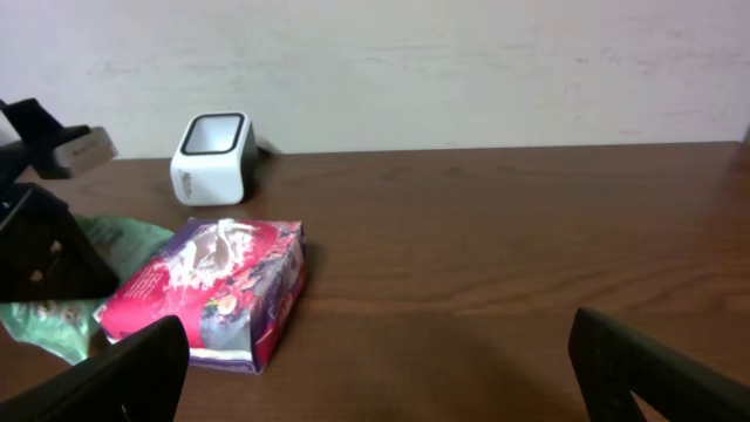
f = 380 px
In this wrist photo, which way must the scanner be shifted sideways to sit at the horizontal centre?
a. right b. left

a

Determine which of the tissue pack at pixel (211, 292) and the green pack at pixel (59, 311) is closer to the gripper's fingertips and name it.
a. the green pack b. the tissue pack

b

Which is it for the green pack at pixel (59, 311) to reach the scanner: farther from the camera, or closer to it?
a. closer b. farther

b

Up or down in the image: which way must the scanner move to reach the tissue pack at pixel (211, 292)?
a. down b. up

a

